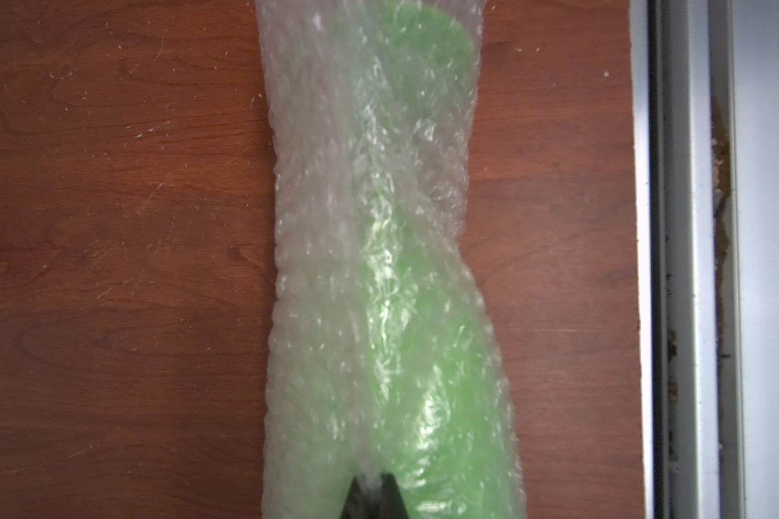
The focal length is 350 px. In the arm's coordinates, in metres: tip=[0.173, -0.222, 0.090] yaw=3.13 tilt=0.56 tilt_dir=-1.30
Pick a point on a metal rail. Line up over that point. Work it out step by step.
Metal rail: at (756, 291)
Going straight down, the gripper lands at: (405, 404)
Gap right in the image ≈ 0.158 m
Gap up in the image ≈ 0.050 m
Image right, in the arm's axes = (cos(yaw), sin(yaw)) = (cos(3.13), sin(3.13)) = (-1.000, 0.012)
Image up, in the arm's axes = (-sin(yaw), cos(yaw)) = (-0.012, -1.000)
Move = gap right · image right + gap up · image up = 0.158 · (-1.000, 0.012) + 0.050 · (-0.012, -1.000) = (-0.159, -0.048) m
Goal = tip + move = (0.173, -0.222) + (-0.159, -0.048) = (0.014, -0.270) m
Length of the move = √((-0.159)² + (-0.048)²) = 0.166 m
Lined up before moving (within 0.02 m)? 0.166 ≥ 0.02, so no
